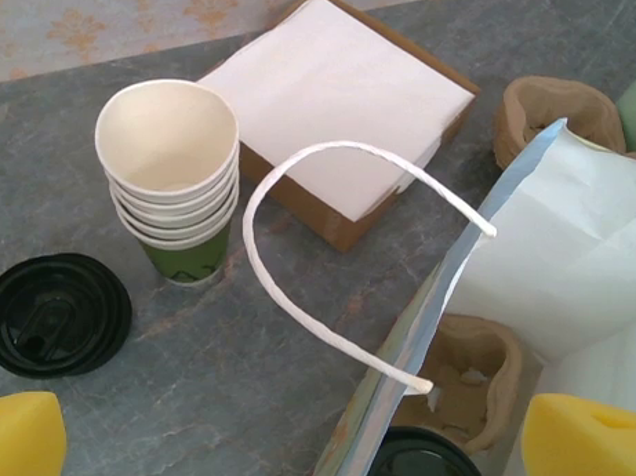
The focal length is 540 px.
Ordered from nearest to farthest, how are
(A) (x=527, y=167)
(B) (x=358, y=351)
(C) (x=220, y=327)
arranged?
(B) (x=358, y=351)
(A) (x=527, y=167)
(C) (x=220, y=327)

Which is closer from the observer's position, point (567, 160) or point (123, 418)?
point (567, 160)

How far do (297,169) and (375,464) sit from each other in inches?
10.29

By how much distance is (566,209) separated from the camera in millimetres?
273

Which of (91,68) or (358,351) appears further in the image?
(91,68)

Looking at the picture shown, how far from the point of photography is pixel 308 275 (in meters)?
0.482

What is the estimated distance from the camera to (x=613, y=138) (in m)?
0.499

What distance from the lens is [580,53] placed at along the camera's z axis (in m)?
0.659

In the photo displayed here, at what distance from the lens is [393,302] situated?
0.480 metres

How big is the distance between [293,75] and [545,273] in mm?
311

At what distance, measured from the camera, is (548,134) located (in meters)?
0.236

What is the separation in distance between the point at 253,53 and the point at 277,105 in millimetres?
69

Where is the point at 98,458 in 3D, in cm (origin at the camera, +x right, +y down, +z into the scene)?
(-16.1, 16.2, 39.4)

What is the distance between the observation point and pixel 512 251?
12.68 inches

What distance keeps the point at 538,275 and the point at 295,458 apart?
0.730 feet

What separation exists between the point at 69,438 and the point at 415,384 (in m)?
0.333

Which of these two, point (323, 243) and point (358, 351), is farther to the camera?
point (323, 243)

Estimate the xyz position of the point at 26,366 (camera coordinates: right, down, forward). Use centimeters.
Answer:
(-19.7, 8.7, 35.7)

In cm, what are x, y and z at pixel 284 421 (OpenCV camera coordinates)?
(-2.6, 14.2, 42.3)

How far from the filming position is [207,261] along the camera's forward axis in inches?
16.50

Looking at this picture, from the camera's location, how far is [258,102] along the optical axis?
500 mm

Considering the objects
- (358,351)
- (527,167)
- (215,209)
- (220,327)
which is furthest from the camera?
(220,327)

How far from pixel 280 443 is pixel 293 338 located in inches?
3.25
